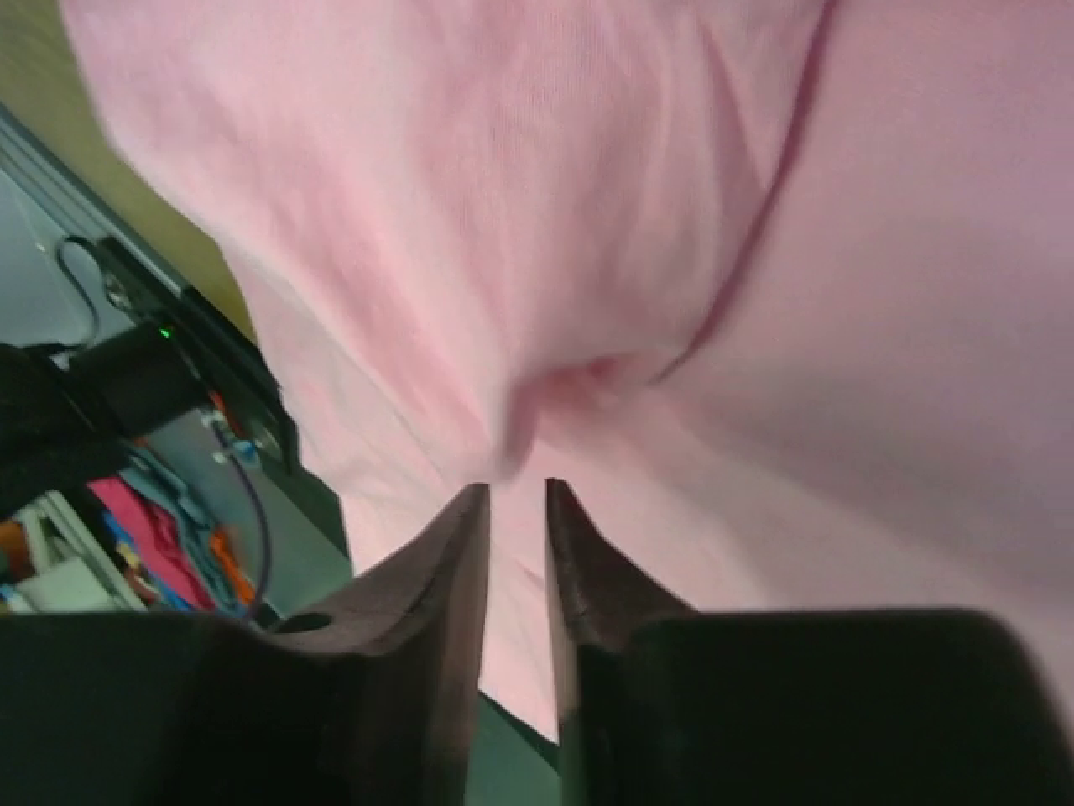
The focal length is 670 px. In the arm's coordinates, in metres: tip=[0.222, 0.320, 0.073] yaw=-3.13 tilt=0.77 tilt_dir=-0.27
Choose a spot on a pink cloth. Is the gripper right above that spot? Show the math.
Pink cloth: at (722, 264)
Where the gripper would land: (629, 405)
Error right in the picture ≈ 0.023 m
Error up in the picture ≈ 0.052 m
Picture right, in the arm's axes = (cos(yaw), sin(yaw)) = (cos(-3.13), sin(-3.13)) = (-1.000, -0.012)
Picture up, in the arm's axes = (-sin(yaw), cos(yaw)) = (0.012, -1.000)
Move = error right · picture right + error up · picture up = 0.023 · (-1.000, -0.012) + 0.052 · (0.012, -1.000) = (-0.022, -0.052) m
New position = tip + move = (0.222, 0.320) + (-0.022, -0.052) = (0.200, 0.268) m
Length of the move = √((-0.022)² + (-0.052)²) = 0.056 m
Lined up (within 0.02 m)? 0.056 ≥ 0.02, so no
